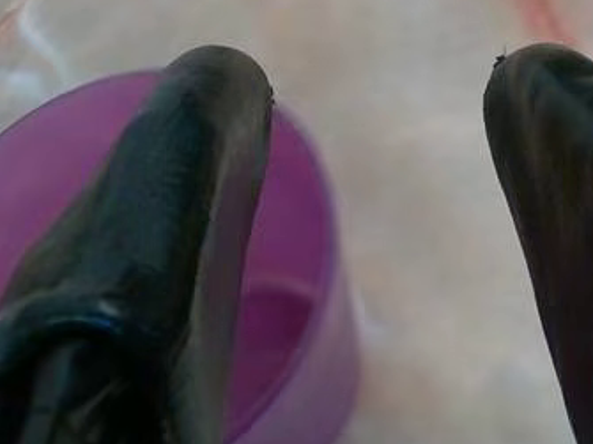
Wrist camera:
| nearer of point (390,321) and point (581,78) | point (581,78) |
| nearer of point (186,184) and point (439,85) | point (186,184) |
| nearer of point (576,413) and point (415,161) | point (576,413) |
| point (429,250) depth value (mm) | 201 |
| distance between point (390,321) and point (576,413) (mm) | 118 |
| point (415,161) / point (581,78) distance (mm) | 138 |
